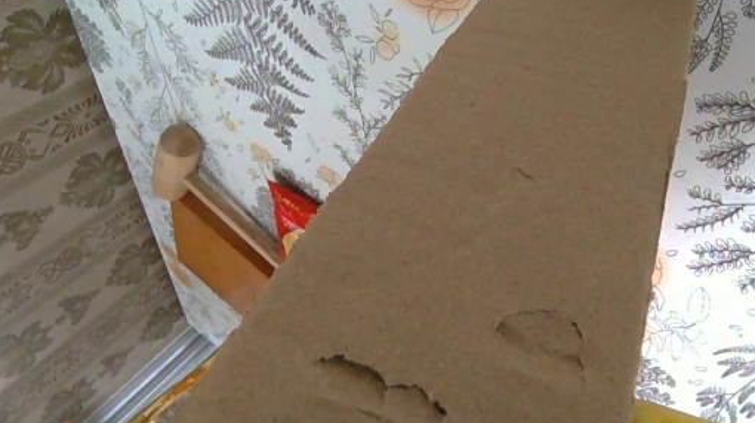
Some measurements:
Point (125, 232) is 2 cm above the work surface.
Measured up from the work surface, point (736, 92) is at 0 cm.
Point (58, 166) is 5 cm above the work surface.
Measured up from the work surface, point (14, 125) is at 6 cm.
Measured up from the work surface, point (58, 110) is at 3 cm.
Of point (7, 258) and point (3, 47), point (7, 258) is higher.
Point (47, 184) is 6 cm above the work surface.
